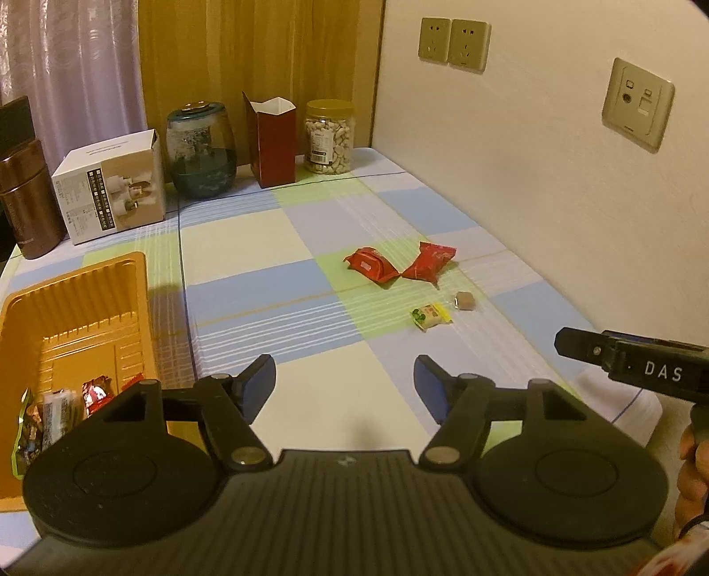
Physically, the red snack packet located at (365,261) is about 5.9 centimeters in length.
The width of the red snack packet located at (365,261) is 3.3 centimeters.
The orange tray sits 30.5 centimeters from the camera.
